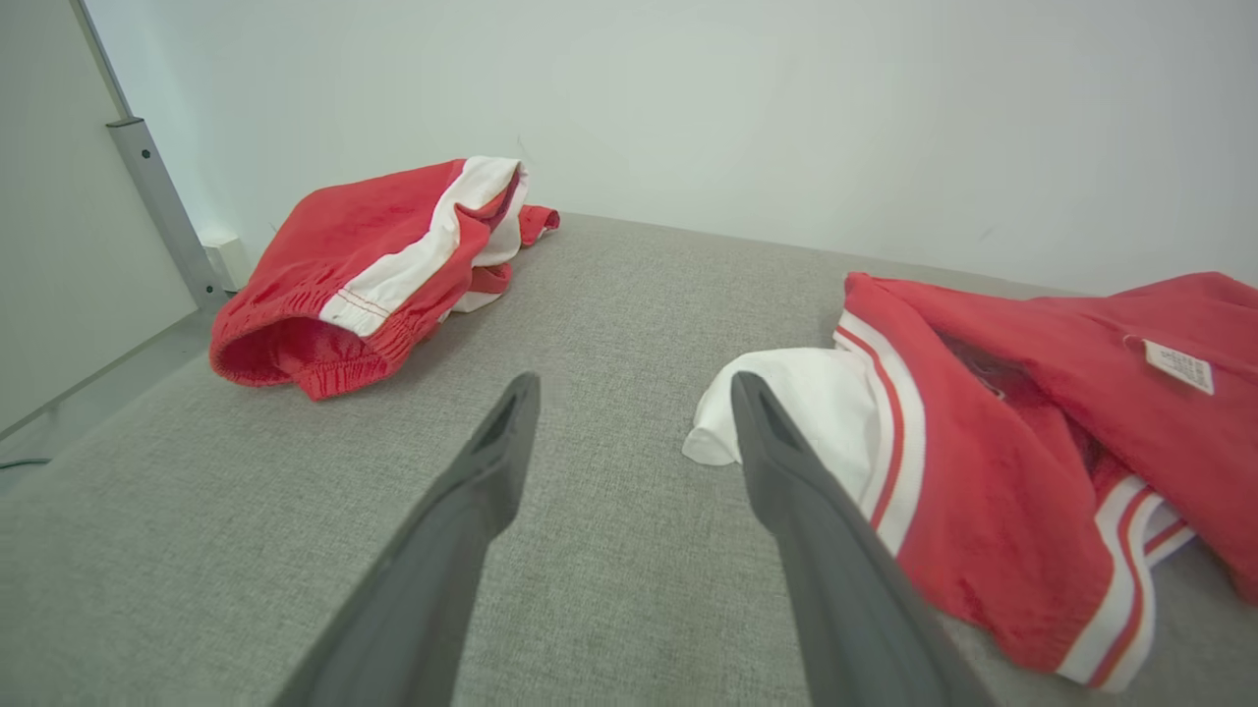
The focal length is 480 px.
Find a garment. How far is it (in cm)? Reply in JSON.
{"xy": [386, 256], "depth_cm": 23.3}
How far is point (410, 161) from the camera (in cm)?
67.1
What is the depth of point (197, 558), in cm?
18.4
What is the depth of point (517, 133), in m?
0.621
